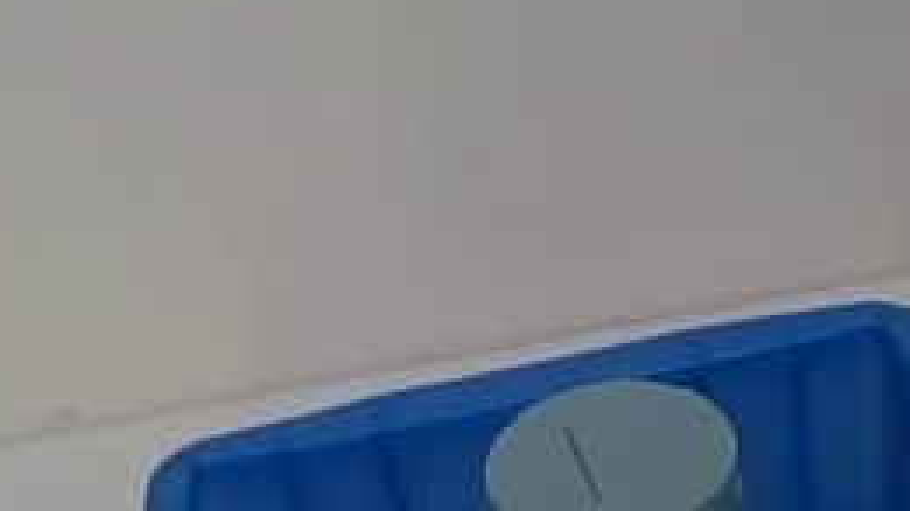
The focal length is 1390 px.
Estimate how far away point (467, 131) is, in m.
0.415
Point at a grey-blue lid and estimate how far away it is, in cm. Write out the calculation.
Position in the image: (614, 481)
Edges: (497, 510), (741, 483)
Span in pixels = sqrt((741 - 497)^2 + (510 - 483)^2) = 245 px
True span: about 4.5 cm
Distance from the camera = focal length * true span / span in pixels = 1390 * 4.5 / 245 = 25.5 cm
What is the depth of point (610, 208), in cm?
43.6
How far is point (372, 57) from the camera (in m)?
0.398
